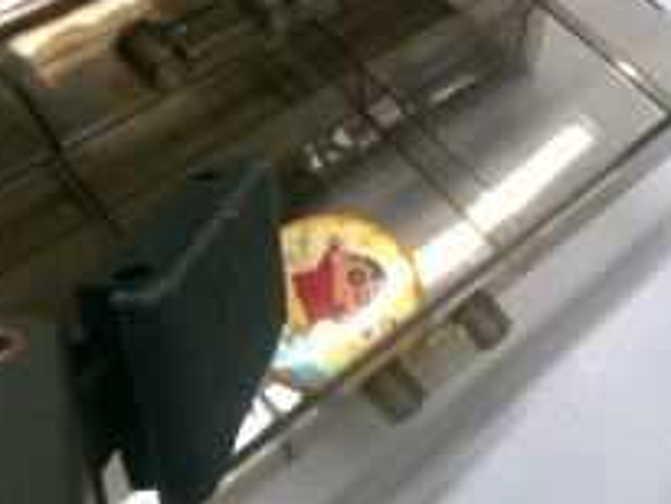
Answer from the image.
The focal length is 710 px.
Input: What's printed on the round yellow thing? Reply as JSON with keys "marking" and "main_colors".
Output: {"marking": "cartoon character", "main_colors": ["yellow", "red"]}
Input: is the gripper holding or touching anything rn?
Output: Its dark finger is right up against a round yellow cartoon badge, but I can't tell whether it has a grip on it.
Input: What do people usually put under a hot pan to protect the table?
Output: A trivet or heat mat
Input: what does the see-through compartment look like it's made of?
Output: It looks like clear, smoky-tinted plastic.
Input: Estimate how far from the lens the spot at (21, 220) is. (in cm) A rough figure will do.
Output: The camera is separated from the spot at (21, 220) by 22 cm.
